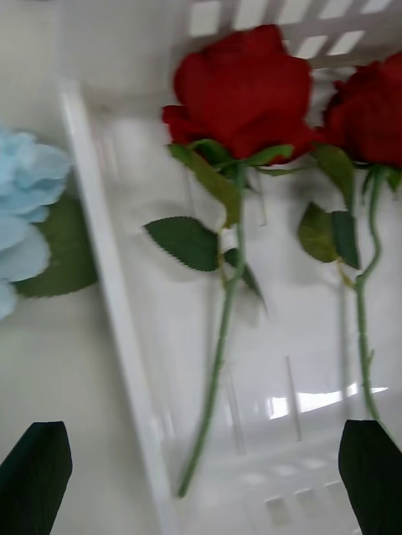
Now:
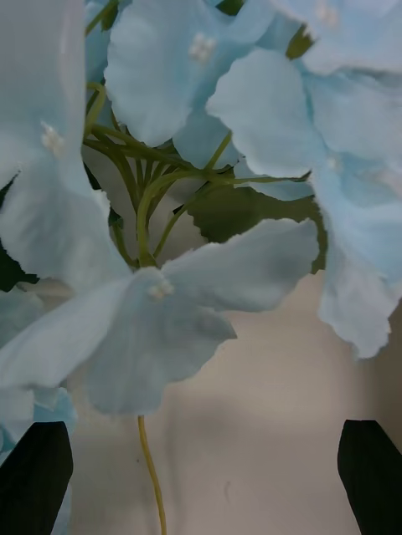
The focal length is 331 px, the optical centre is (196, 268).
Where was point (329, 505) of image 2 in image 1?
[95, 453]
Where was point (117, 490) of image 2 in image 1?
out of view
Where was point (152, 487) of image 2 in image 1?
out of view
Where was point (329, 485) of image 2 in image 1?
[93, 438]
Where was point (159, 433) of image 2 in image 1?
out of view
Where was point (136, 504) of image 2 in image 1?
out of view
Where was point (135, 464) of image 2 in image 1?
out of view
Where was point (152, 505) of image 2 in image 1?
out of view
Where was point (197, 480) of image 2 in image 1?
out of view
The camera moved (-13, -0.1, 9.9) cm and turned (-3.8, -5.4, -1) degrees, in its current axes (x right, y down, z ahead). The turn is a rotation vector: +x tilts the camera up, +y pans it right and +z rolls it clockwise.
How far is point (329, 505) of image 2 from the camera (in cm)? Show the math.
In image 1: (95, 453)
Lens distortion: too large to triangulate
Estimated depth ≈ 17.7 cm
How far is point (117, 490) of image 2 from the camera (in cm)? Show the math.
In image 1: out of view, so can't triangulate
Estimated depth ≈ 17.6 cm
